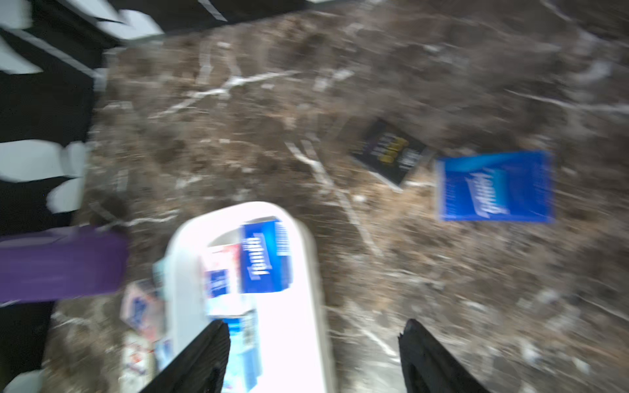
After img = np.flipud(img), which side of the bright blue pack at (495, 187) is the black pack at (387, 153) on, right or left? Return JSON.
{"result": "left"}
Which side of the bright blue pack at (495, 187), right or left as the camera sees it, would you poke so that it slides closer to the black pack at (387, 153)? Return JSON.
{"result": "right"}
